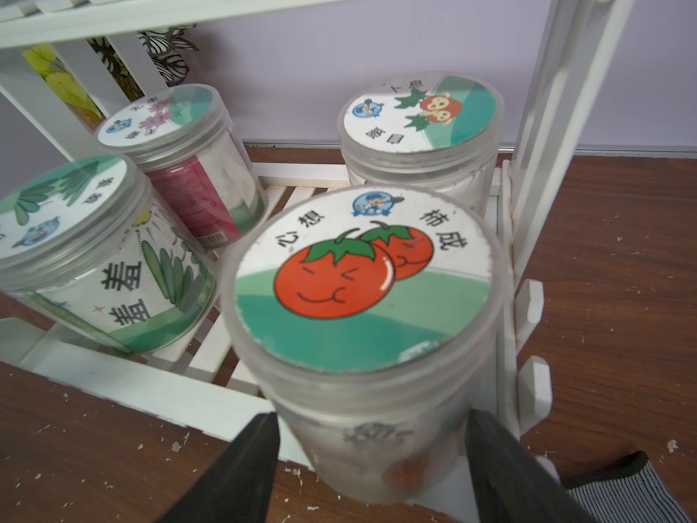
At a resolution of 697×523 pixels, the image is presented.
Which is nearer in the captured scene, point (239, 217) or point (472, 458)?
point (472, 458)

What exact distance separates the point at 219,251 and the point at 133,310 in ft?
0.273

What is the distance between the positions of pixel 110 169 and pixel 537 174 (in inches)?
9.20

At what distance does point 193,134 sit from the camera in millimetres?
201

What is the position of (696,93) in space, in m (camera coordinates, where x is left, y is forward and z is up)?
(-0.448, 0.354, 0.203)

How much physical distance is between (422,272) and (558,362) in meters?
0.273

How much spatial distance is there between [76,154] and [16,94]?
38mm

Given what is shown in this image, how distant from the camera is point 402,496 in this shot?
10.3 centimetres

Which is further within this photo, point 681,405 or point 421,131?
point 681,405

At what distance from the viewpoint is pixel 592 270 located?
31.3 cm

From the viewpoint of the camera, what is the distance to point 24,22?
0.144 meters

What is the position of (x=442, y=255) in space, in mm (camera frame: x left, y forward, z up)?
(-26, 80, 2)

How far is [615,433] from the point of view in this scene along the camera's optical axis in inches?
8.86

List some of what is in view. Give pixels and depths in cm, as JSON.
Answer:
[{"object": "seed container", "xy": [360, 280], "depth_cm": 7.9}]

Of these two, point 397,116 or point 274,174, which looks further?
point 274,174

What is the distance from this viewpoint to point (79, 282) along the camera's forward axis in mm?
155

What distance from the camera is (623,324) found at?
0.896 feet

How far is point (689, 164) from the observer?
0.376 meters
